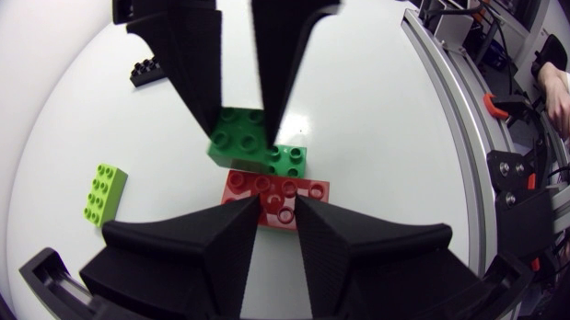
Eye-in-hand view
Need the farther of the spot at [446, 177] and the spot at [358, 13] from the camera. The spot at [358, 13].
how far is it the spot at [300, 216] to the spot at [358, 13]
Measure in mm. 362mm.
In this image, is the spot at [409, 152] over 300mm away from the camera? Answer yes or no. No.
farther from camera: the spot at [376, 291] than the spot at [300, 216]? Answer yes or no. No.
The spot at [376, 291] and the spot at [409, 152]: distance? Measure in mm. 170mm.
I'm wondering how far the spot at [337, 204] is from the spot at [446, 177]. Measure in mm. 116mm.
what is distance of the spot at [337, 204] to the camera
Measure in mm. 156mm.
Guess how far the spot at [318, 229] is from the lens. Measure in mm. 70mm.
